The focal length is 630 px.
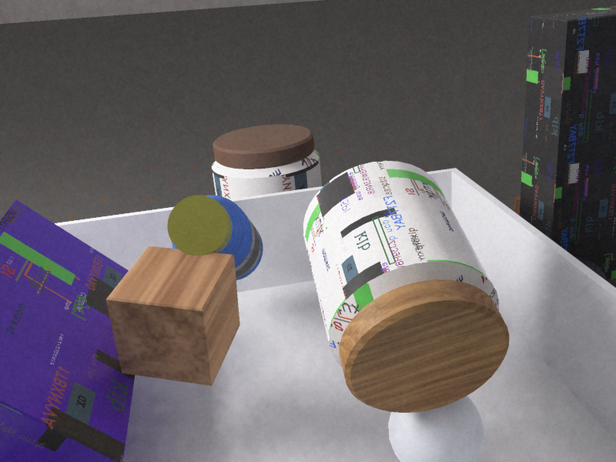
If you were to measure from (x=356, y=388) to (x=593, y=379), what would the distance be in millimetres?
137

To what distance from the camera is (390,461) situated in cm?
30.2

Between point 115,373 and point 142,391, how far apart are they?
0.078 m

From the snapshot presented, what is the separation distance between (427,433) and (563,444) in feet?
0.263

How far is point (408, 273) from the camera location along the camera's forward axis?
9.53 inches

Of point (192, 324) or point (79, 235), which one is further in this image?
point (79, 235)

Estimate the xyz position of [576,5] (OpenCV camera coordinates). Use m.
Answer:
(0.932, -0.785, 2.195)

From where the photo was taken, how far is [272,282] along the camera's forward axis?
1.555 feet

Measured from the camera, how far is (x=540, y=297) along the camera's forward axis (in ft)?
1.166

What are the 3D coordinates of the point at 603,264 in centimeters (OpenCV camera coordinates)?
(20.6, 2.3, 44.0)

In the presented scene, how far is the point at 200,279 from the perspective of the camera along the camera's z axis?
290mm

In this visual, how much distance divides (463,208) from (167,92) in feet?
3.204

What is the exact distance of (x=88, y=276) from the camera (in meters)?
0.352

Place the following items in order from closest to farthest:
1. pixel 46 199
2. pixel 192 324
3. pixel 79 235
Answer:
1. pixel 192 324
2. pixel 79 235
3. pixel 46 199

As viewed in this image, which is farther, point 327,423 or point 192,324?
point 327,423

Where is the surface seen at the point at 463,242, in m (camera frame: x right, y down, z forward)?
(0.065, 0.005, 0.265)

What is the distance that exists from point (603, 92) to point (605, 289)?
155mm

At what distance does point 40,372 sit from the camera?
0.856ft

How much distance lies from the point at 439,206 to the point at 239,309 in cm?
21.1

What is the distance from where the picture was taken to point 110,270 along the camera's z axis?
375 millimetres

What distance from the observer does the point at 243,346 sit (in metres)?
0.404

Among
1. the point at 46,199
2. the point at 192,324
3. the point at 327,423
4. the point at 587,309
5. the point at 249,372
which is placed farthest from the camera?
the point at 46,199

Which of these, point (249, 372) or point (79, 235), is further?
point (79, 235)
